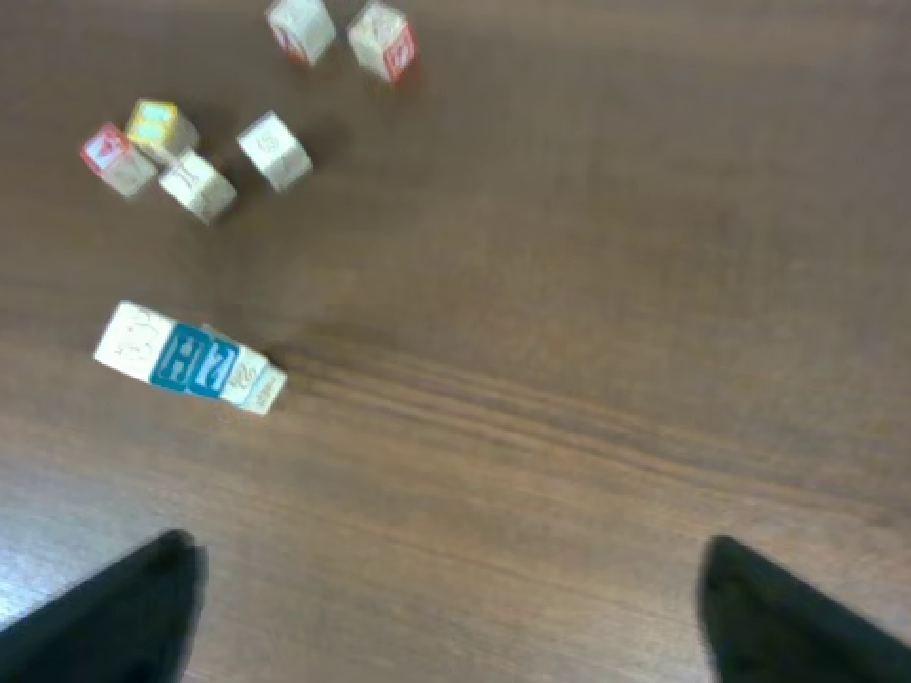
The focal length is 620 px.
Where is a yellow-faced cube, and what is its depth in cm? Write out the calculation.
Pixel: (162, 133)
Edges: (146, 150), (177, 110)
Size in pixels = sqrt((177 - 146)**2 + (150 - 110)**2) = 51 px
True size ~ 3.5 cm
Distance from the camera = focal length * true size / size in pixels = 620 * 3.5 / 51 = 42.5 cm
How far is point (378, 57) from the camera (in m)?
0.411
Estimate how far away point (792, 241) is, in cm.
35.7
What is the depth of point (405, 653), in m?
0.331
